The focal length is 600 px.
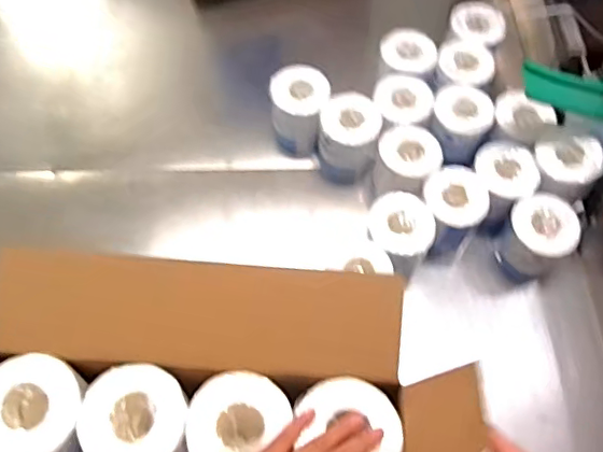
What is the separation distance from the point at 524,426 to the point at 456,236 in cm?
31.1

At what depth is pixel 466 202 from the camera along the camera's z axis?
0.934 m

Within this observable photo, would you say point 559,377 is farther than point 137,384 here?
Yes

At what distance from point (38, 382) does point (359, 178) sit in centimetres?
64.9

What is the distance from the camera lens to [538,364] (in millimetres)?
923

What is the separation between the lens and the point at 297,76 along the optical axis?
3.362ft

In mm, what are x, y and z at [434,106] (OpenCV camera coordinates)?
(225, -203, 1019)

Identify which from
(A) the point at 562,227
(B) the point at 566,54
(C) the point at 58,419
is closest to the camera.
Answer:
(C) the point at 58,419

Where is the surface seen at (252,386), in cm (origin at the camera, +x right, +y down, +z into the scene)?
(-4.7, 15.3, 57.3)

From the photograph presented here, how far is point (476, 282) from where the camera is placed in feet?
3.326

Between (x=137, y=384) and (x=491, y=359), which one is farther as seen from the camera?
(x=491, y=359)

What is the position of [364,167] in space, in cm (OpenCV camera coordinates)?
(11.0, -10.2, 104.8)

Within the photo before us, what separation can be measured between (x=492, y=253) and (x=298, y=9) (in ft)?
2.283

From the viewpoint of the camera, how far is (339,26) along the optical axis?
52.88 inches

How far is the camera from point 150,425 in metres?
0.558

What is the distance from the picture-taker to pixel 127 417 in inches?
22.20

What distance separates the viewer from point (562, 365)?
0.953 metres

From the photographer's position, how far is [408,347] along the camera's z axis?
0.976 meters

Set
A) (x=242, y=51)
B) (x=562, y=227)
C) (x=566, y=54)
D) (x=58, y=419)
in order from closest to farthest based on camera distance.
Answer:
(x=58, y=419) < (x=562, y=227) < (x=566, y=54) < (x=242, y=51)

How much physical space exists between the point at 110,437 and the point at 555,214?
2.341 feet

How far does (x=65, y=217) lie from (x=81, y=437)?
2.000 feet

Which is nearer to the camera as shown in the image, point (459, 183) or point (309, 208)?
point (459, 183)

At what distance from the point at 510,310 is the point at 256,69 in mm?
750
